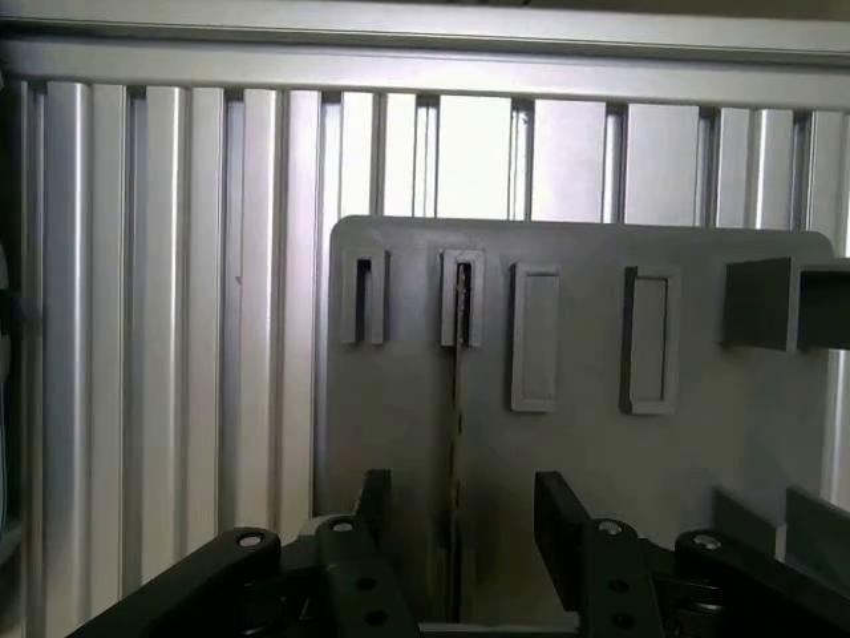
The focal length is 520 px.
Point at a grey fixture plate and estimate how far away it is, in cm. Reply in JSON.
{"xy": [724, 418], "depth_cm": 21.4}
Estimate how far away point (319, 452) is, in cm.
22.1
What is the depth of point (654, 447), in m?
0.213
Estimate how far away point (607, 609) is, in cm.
7.6
